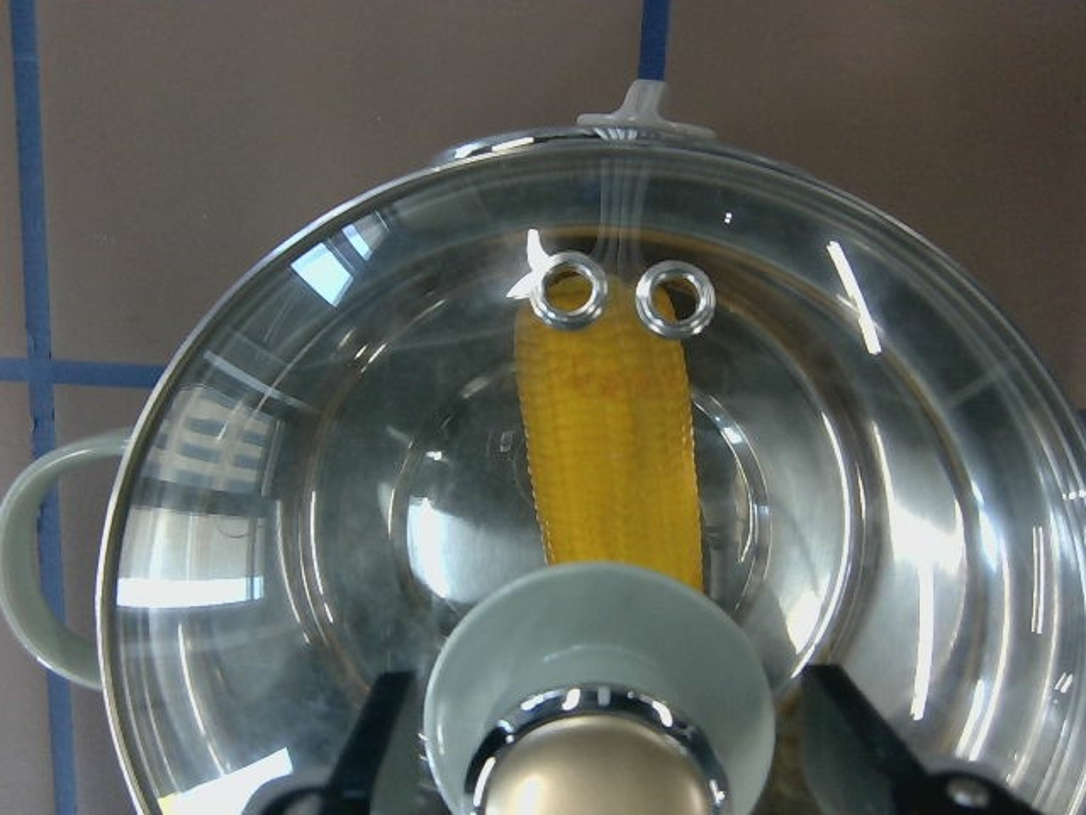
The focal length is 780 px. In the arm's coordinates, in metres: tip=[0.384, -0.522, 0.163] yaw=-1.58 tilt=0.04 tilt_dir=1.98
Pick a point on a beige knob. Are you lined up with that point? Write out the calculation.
Beige knob: pixel (596, 766)
Spot straight below the gripper: (606, 697)
Offset right in the image ≈ -0.003 m
Offset up in the image ≈ 0.003 m
Image right, in the arm's axes = (cos(yaw), sin(yaw)) = (cos(-1.58), sin(-1.58)) = (-0.009, -1.000)
Image up, in the arm's axes = (-sin(yaw), cos(yaw)) = (1.000, -0.009)
Move = offset right × image right + offset up × image up = -0.003 × (-0.009, -1.000) + 0.003 × (1.000, -0.009) = (0.003, 0.003) m
New position = tip + move = (0.384, -0.522) + (0.003, 0.003) = (0.387, -0.519) m
Distance to move = √(0.003² + 0.003²) = 0.004 m
Lined up (within 0.02 m)? 0.004 < 0.02, so yes
